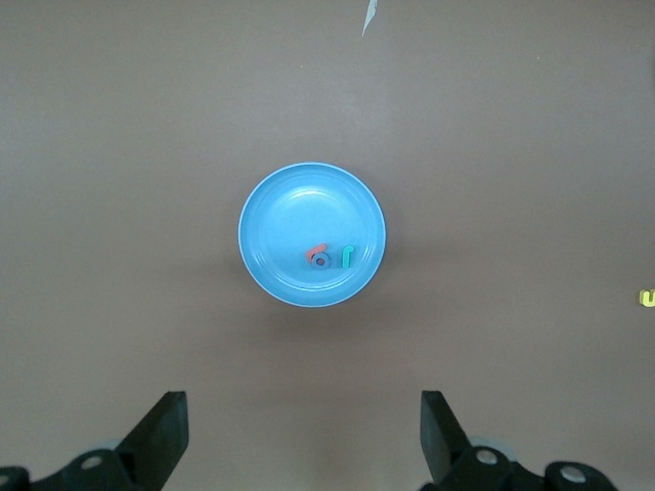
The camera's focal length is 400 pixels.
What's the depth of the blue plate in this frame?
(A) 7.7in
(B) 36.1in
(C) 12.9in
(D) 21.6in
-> D
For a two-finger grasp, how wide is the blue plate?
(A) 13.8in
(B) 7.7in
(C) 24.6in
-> B
